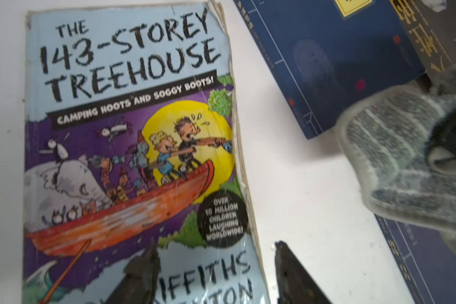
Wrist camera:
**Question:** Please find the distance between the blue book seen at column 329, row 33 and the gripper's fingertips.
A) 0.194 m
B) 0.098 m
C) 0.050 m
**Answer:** A)

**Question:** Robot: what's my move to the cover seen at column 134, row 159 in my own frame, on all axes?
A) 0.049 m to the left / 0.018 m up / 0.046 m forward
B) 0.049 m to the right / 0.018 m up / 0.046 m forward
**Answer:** A)

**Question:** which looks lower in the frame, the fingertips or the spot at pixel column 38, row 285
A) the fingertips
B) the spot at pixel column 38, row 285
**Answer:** B)

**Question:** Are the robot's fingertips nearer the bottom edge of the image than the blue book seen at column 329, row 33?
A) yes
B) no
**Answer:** A)

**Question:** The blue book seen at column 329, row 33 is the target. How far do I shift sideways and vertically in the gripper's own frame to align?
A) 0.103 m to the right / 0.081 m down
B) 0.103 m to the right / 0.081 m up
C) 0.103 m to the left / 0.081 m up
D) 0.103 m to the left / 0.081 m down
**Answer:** B)

